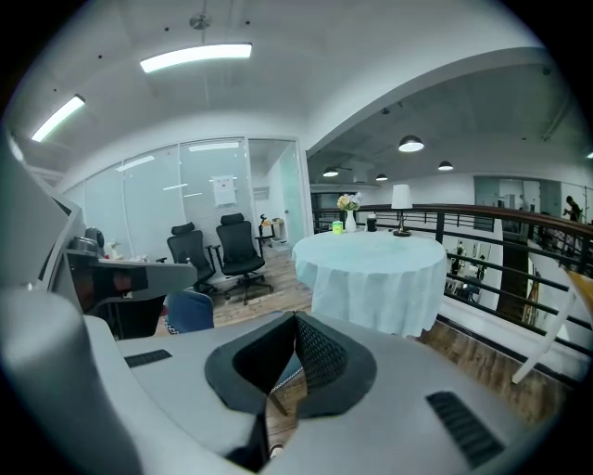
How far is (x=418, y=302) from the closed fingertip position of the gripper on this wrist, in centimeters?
65.8

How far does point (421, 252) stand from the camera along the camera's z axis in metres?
0.561

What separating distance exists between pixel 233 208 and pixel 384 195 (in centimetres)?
660.1

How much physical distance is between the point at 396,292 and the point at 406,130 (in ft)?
17.169

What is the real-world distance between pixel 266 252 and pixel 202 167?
7.936 ft

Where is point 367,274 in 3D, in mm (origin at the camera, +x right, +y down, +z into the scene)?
(263, 118, 483)

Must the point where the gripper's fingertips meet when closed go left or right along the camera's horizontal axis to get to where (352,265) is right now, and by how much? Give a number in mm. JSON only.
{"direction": "right", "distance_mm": 241}

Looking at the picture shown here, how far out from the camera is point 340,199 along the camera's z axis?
1.191m

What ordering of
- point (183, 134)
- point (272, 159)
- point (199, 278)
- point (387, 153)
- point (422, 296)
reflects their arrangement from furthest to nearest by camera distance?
point (387, 153)
point (272, 159)
point (183, 134)
point (199, 278)
point (422, 296)

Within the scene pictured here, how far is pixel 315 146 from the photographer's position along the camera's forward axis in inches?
86.21

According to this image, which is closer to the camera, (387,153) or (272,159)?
(272,159)

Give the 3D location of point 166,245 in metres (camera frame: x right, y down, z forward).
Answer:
(-1.990, 0.042, 1.676)

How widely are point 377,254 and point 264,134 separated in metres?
2.577

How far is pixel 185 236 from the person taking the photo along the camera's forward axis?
1657 mm

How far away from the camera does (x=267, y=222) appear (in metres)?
4.012

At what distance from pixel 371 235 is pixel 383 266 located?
59.6 cm

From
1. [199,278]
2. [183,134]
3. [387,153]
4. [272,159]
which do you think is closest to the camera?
[199,278]

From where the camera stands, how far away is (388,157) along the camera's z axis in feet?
15.605

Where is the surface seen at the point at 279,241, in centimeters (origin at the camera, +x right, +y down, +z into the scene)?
(-46.8, -2.3, 370.4)

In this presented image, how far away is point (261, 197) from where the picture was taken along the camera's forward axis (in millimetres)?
4793

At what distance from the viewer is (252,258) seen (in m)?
1.834

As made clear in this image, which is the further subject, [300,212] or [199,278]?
[300,212]

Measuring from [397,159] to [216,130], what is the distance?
6337 mm

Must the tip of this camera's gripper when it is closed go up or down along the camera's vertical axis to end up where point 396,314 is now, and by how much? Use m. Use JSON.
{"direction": "down", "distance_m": 0.255}

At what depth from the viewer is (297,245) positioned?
0.985 metres

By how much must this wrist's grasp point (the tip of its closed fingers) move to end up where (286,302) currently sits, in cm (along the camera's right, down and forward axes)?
(-10.6, 62.3, 138.9)
